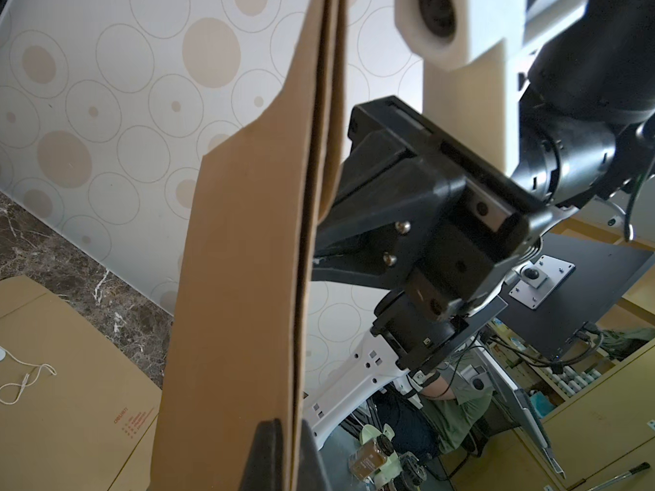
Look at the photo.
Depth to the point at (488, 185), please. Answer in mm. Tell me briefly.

That's 151 millimeters.

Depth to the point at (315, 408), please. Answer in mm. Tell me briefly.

The depth is 463 millimeters.

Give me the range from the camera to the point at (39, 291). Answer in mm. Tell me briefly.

I'd estimate 448 millimeters.

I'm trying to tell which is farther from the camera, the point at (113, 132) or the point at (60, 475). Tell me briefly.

The point at (113, 132) lies farther out.

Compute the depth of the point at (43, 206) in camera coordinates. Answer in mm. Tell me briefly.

Roughly 608 millimeters.

